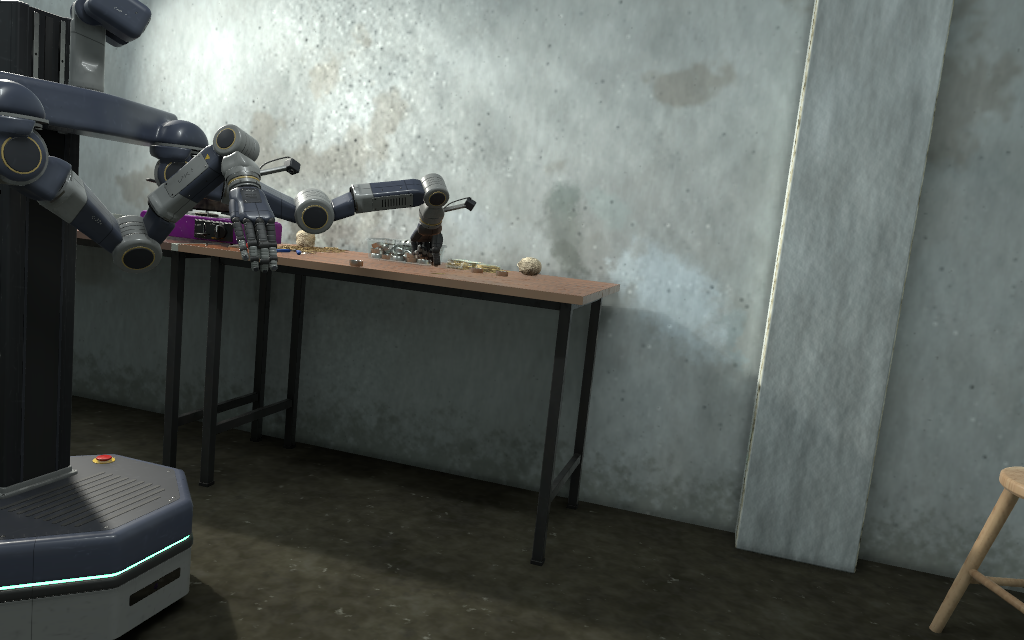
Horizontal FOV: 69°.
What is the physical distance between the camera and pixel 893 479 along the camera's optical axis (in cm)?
223.0

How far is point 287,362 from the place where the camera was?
2806 millimetres

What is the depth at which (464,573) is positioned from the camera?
192.2 cm

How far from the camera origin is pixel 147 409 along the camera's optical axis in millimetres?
3019

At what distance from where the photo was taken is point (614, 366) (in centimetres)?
244.4

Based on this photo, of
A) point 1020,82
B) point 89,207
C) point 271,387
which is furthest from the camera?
point 271,387

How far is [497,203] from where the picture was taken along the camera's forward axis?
2.506 metres

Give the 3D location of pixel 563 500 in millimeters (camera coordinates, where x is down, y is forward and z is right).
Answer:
(611, 2508, 174)

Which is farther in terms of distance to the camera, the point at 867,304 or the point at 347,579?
the point at 867,304

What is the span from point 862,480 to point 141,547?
1.862 m

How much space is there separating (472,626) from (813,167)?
152.0 cm

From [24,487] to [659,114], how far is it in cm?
194.8

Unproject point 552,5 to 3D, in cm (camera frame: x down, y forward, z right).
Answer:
(-101.5, 239.0, 13.1)

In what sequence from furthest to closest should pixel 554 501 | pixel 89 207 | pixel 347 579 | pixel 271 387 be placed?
pixel 271 387 → pixel 554 501 → pixel 347 579 → pixel 89 207

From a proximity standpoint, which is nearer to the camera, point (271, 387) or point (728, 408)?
point (728, 408)

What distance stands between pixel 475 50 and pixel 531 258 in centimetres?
75.1

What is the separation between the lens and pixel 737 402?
2.341 metres

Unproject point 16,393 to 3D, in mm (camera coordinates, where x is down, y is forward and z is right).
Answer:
(150, 1508, -1009)

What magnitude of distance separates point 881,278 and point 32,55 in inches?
82.56

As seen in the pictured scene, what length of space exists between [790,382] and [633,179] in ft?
2.586

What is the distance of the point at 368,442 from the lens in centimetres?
273.8

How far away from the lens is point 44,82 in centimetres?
133.5
